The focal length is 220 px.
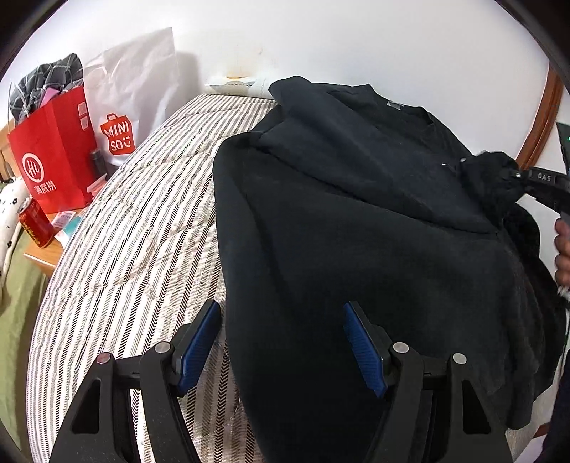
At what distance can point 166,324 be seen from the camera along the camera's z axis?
0.351ft

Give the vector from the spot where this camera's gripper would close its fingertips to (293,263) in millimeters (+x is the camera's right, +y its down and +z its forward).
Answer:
(8, -24, 2)

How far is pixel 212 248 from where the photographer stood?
0.471ft

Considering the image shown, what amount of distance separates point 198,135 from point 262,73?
0.811 feet

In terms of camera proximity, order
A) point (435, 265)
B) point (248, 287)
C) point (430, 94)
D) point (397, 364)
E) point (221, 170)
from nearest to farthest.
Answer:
point (397, 364) → point (248, 287) → point (435, 265) → point (221, 170) → point (430, 94)

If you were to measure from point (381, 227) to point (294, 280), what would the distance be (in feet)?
0.262

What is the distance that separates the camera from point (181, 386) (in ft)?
0.192

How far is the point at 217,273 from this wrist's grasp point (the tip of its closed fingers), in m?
0.043

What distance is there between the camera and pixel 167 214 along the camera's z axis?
15.4cm

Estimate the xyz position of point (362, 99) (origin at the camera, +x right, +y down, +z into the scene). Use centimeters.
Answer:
(15.5, -27.7, 32.7)

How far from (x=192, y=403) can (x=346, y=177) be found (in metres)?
0.205

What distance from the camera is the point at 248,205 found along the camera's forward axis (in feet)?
0.499

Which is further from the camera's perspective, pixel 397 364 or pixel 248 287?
pixel 248 287

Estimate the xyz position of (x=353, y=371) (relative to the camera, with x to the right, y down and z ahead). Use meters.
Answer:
(0.039, 0.068, 0.099)

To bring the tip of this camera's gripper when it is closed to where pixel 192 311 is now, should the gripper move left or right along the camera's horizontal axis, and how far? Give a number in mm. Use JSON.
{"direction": "left", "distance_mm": 51}

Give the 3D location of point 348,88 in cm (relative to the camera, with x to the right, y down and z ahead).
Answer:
(13.5, -31.5, 33.9)

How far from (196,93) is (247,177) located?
14.58 inches

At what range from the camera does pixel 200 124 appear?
0.831 ft

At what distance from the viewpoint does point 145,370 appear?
2.20 inches

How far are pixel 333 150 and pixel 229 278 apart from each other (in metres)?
0.171

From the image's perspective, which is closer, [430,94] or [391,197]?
[391,197]

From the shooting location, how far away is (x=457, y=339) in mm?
108

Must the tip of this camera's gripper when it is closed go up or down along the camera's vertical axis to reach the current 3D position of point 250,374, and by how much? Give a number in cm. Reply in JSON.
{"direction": "down", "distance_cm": 2.8}

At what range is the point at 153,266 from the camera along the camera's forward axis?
12.6 cm

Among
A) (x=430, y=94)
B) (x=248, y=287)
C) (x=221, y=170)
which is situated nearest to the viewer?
(x=248, y=287)

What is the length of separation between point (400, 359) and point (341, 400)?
48 millimetres

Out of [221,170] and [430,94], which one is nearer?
[221,170]
